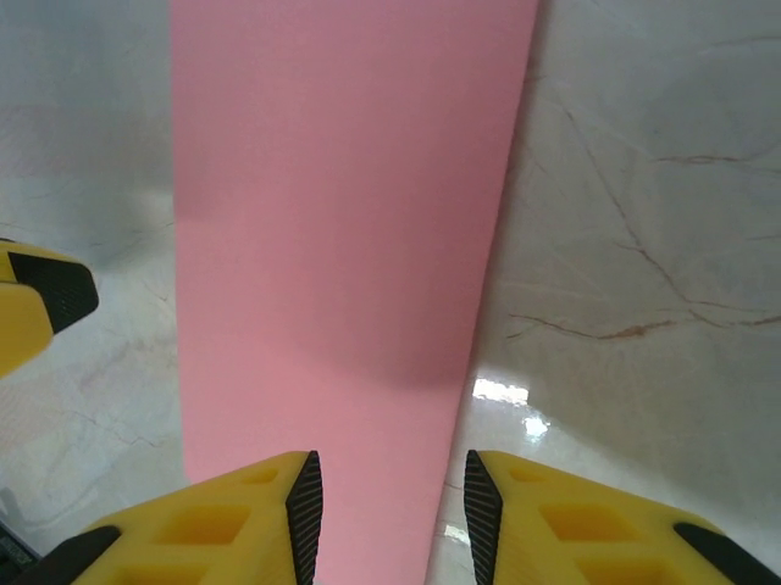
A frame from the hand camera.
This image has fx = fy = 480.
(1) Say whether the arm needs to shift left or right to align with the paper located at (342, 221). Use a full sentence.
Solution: The paper located at (342, 221) lies to the gripper's left.
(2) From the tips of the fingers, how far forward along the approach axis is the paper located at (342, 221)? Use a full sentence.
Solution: Looking down the gripper's axis, the fingertips are behind the paper located at (342, 221) by 47 mm.
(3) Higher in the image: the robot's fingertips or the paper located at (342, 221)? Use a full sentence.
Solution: The paper located at (342, 221) is higher in the image.
